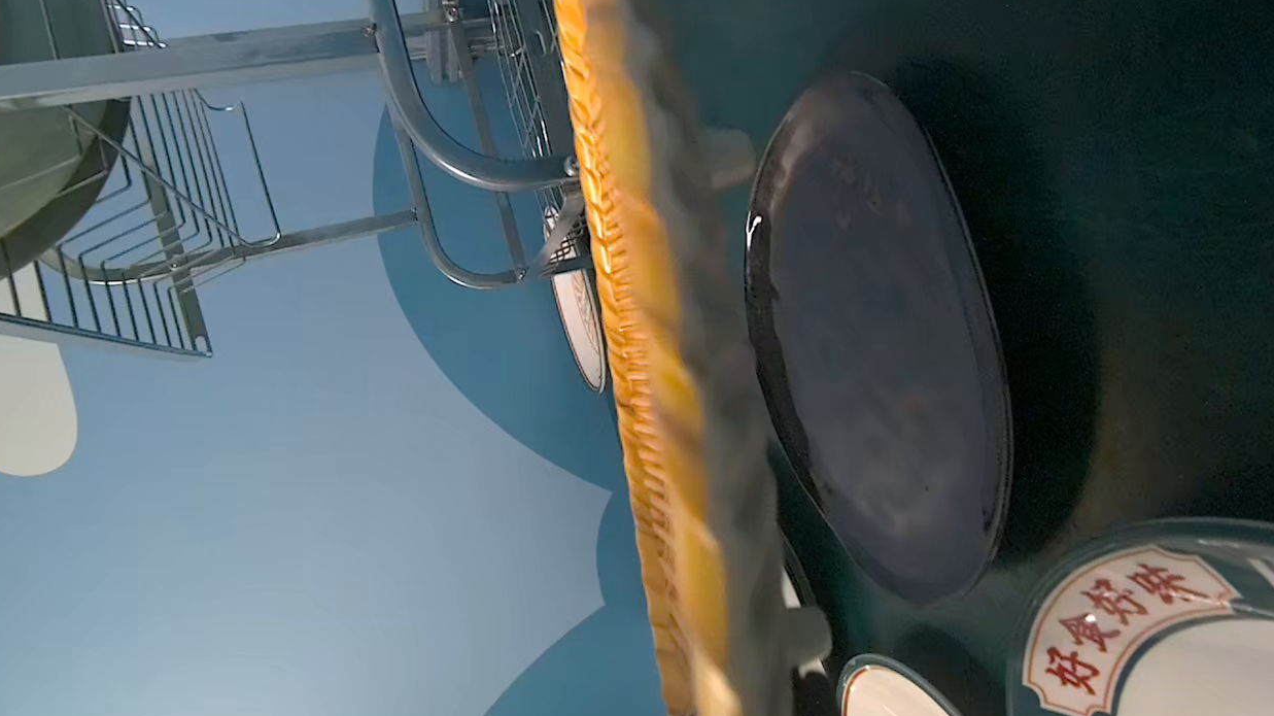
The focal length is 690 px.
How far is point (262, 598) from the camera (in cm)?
73.9
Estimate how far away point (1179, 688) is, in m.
0.182
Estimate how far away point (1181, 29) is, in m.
0.150
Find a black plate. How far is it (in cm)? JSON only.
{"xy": [865, 286], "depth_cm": 26.1}
